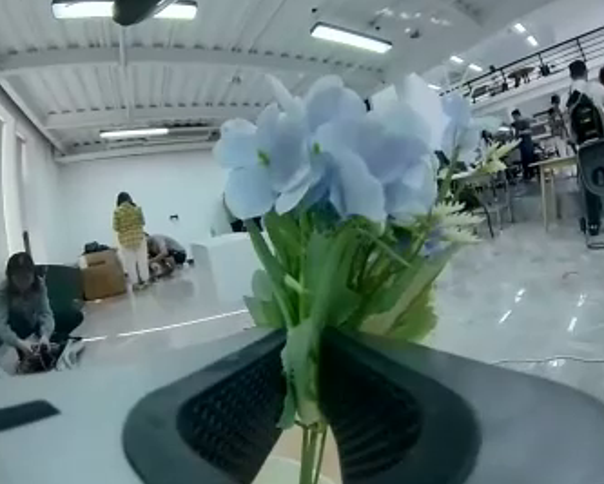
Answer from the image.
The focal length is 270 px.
Of the surface at 84,22 and the surface at 80,173, the one farther from the camera is the surface at 80,173.
Along the camera's viewing axis, the surface at 528,339 is 1.0 m out.
In camera coordinates, the surface at 64,116 has a depth of 3.2 m.
The surface at 158,330 is at a depth of 2.2 m.
The actual distance between the surface at 269,60 and the surface at 158,330 is close to 3.4 m.
The camera is separated from the surface at 269,60 by 3.1 m.
The z-distance from the camera to the surface at 474,19 is 2.5 m.
The surface at 84,22 and the surface at 474,19 are 4.5 m apart.
